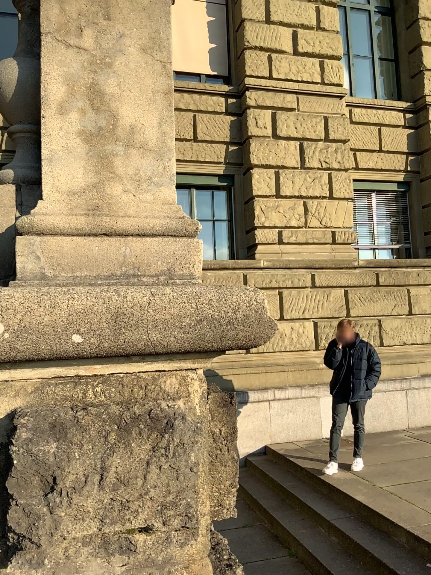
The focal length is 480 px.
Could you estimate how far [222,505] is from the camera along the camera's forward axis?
117 cm

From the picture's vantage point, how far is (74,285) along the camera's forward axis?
3.43 ft

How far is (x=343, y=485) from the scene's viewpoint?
493cm

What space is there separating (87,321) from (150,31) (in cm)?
78

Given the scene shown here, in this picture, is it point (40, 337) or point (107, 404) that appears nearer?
point (40, 337)

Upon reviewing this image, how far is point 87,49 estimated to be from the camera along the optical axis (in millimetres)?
1176

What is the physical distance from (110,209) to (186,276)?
0.24 metres

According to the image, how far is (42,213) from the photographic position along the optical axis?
112cm

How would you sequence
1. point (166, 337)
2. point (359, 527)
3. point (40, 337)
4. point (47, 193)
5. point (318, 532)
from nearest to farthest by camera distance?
point (40, 337)
point (166, 337)
point (47, 193)
point (359, 527)
point (318, 532)

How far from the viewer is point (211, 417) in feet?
3.79

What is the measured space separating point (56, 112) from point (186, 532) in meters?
1.02

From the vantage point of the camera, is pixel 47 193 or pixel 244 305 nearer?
pixel 244 305

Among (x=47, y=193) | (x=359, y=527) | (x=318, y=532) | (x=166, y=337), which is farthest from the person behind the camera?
(x=318, y=532)

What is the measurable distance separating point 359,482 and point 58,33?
4.97 meters

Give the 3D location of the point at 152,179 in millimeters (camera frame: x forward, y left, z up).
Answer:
(1195, 155, 254)

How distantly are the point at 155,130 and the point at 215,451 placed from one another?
31.6 inches

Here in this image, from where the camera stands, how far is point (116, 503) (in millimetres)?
968

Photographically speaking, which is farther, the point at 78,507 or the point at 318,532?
the point at 318,532

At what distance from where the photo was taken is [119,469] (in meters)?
0.97

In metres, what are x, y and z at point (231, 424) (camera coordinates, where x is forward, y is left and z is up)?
(1.17, -0.04, -0.35)

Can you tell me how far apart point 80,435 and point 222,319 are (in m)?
0.37

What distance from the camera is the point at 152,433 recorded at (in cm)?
100

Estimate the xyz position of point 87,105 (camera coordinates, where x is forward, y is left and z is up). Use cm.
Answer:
(117, 31, 43)
